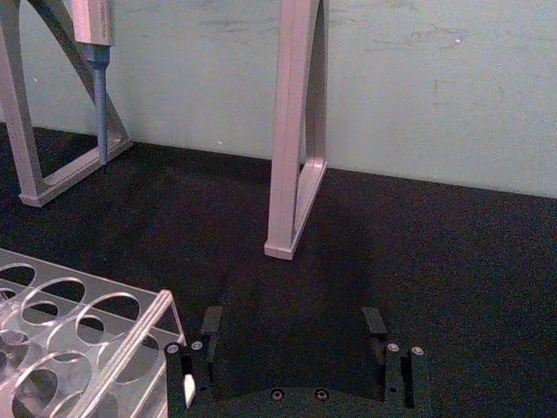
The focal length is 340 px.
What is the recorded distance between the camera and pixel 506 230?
1.048ft

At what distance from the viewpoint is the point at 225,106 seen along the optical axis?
439 mm

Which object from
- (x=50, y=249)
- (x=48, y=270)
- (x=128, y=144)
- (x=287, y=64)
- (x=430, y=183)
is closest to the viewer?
(x=48, y=270)

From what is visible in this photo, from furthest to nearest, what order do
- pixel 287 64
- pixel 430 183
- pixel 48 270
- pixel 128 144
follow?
1. pixel 128 144
2. pixel 430 183
3. pixel 287 64
4. pixel 48 270

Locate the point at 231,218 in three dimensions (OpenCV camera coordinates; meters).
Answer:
(-0.045, 0.009, 0.349)

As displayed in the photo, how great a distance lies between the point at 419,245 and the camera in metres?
0.306

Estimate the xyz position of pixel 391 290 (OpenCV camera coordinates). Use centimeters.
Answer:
(8.9, 6.3, 26.6)

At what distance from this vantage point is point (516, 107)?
33.9 centimetres

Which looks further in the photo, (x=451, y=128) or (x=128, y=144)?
(x=128, y=144)

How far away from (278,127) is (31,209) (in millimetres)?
292

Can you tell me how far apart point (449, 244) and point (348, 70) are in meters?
0.205

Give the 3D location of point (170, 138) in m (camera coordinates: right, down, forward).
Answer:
(-0.153, -0.101, 0.490)

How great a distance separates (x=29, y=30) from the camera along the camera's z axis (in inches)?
18.04

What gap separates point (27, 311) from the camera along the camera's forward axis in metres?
0.187

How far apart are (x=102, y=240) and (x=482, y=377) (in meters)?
0.322

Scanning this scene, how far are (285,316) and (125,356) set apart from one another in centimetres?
12.2

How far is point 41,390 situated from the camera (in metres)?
0.158

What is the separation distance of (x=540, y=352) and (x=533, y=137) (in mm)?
229

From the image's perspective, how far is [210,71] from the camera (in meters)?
0.418

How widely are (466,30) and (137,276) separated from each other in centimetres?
37.1

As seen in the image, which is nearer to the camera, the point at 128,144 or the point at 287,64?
the point at 287,64

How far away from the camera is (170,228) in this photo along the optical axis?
1.102 feet

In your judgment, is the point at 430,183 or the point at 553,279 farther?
the point at 430,183
